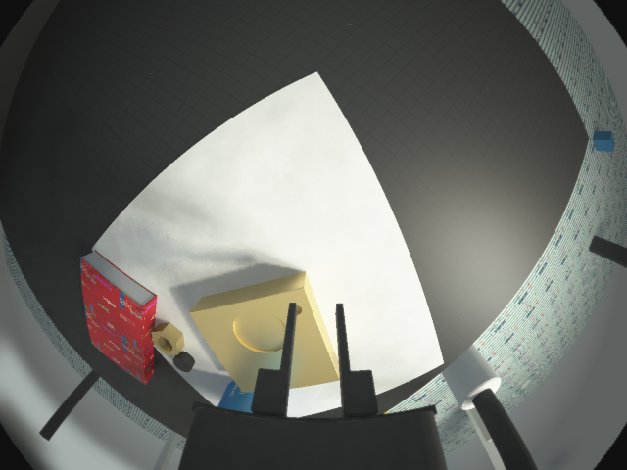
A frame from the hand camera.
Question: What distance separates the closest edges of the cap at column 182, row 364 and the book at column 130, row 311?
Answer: 4.1 cm

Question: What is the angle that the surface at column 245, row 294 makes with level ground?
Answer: 90 deg

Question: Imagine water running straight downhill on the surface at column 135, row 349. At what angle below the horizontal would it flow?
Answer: 0 deg

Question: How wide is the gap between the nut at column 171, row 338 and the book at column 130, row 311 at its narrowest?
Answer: 0.7 cm

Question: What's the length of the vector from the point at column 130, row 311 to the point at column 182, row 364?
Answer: 9.9 cm

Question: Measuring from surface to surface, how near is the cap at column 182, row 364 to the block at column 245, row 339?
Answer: 7.0 cm

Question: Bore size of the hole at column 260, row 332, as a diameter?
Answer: 5.3 cm

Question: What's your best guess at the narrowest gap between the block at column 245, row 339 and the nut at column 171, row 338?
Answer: 5.9 cm

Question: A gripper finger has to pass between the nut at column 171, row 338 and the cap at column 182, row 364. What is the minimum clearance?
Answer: 0.9 cm

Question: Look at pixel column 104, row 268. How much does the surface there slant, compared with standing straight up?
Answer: 1 deg

